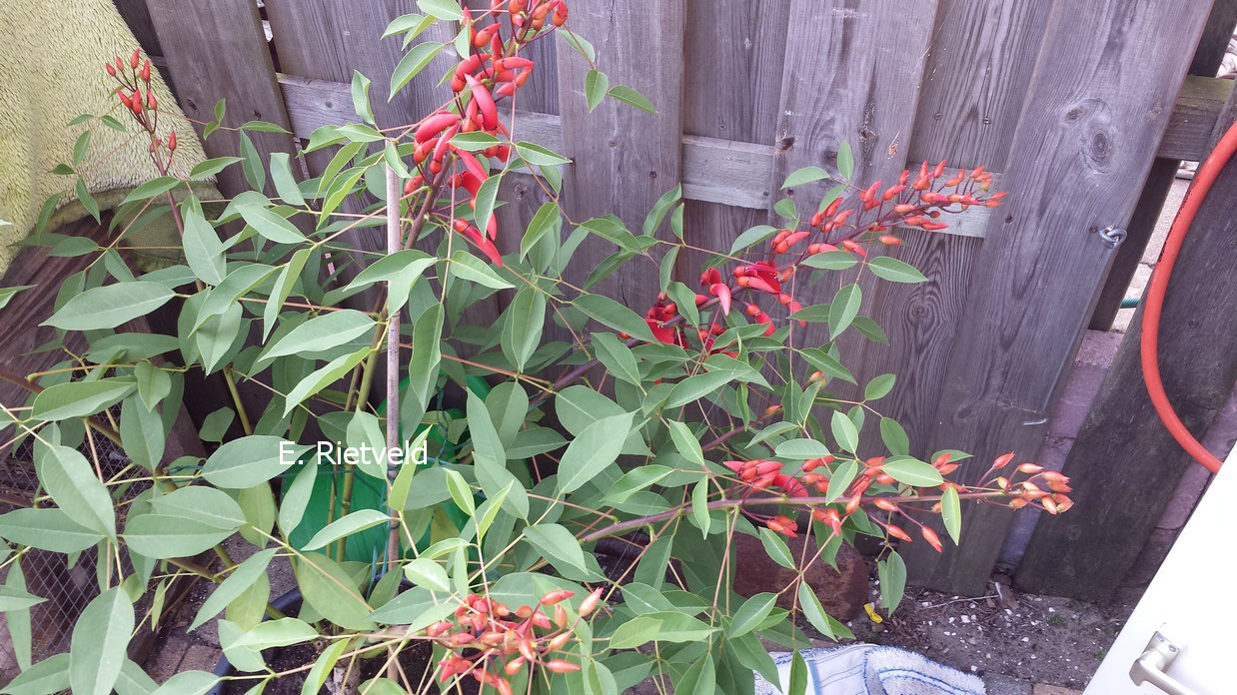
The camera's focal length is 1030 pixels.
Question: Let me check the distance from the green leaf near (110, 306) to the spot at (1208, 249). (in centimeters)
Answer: ~103.3 cm

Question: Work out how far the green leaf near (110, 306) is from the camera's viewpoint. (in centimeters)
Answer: About 81.9 cm.

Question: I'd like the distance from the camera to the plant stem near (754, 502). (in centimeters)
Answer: Approximately 78.1 cm.

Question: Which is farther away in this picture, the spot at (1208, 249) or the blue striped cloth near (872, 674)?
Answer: The blue striped cloth near (872, 674).

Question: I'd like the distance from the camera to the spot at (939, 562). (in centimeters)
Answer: Somewhere near 144.4 cm.

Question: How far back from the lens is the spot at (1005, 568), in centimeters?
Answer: I'd say 147.9 cm.

